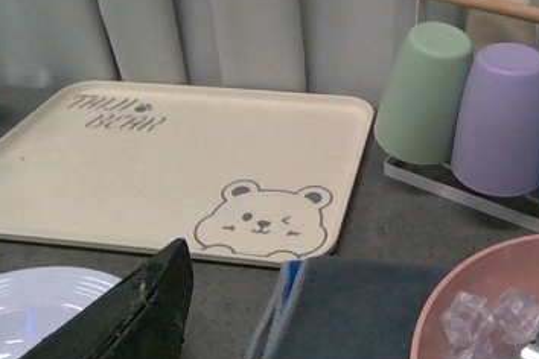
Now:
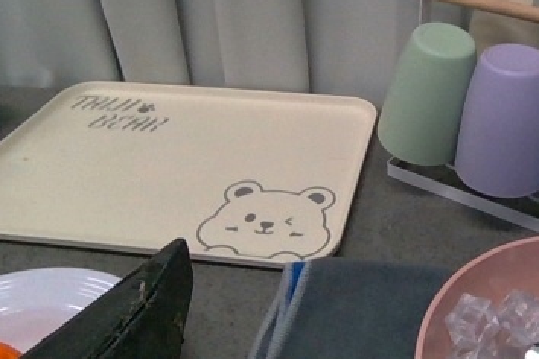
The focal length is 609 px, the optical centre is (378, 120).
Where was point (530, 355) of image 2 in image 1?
[526, 352]
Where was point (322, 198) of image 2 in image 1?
[319, 197]
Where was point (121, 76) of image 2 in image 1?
[118, 76]
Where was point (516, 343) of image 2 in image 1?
[512, 340]
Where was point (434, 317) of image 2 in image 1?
[430, 315]
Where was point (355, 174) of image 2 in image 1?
[352, 173]
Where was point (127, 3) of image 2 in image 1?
[124, 3]
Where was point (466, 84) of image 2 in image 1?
[463, 83]
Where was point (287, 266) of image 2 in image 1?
[283, 265]
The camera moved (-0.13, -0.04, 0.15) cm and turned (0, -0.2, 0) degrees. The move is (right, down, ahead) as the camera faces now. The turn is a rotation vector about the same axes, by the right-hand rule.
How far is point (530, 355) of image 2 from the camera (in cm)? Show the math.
In image 1: (526, 352)
Lens distortion: small
With the camera's turn undone = (526, 352) rotated by (0, 0.2, 0) degrees = (528, 352)
Shift in y = 352 − 355 = -3 px, too small to triangulate
Depth by eye ≈ 32.5 cm
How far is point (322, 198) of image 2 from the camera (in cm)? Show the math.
In image 1: (319, 197)
Lens distortion: small
With the camera's turn undone = (319, 197) rotated by (0, 0.2, 0) degrees = (321, 197)
Shift in x = 321 − 322 = -1 px, too small to triangulate
Depth by eye ≈ 56.7 cm
